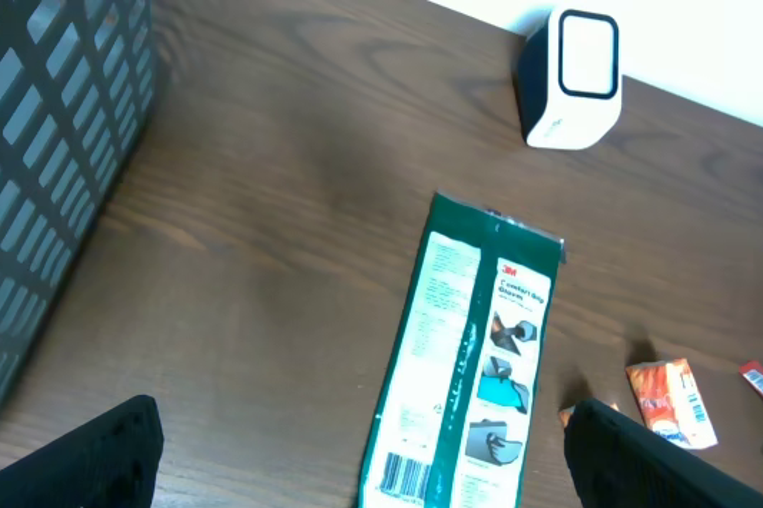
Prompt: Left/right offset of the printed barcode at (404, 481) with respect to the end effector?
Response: Just about 0.033 m to the right.

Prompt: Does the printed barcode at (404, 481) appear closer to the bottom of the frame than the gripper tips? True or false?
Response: True.

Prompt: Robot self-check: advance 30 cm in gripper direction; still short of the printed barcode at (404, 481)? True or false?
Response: false

